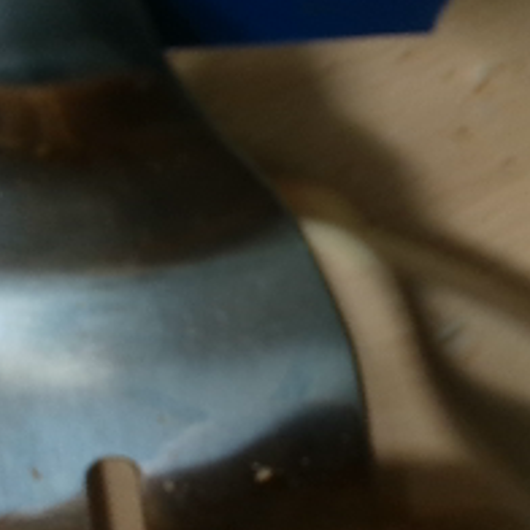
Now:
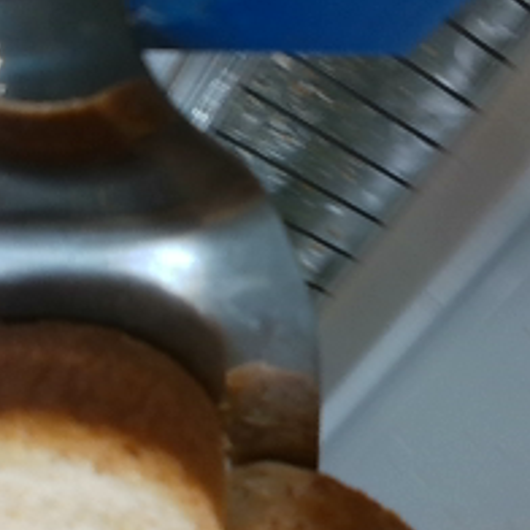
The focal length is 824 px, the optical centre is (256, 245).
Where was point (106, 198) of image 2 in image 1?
moved
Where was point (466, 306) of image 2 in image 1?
out of view
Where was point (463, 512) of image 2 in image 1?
out of view
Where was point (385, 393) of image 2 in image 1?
out of view
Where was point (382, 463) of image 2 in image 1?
out of view
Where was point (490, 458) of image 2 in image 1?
out of view
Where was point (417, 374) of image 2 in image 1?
out of view
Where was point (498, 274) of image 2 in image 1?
out of view
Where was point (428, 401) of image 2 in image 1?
out of view
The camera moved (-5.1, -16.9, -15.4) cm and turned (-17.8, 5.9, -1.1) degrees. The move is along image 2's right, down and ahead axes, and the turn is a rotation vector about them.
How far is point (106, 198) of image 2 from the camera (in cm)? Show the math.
Match in image 1: it moved, so can't triangulate
Depth by eye ≈ 7.5 cm
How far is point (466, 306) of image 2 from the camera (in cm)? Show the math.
Match in image 1: out of view, so can't triangulate
Depth by eye ≈ 18.8 cm
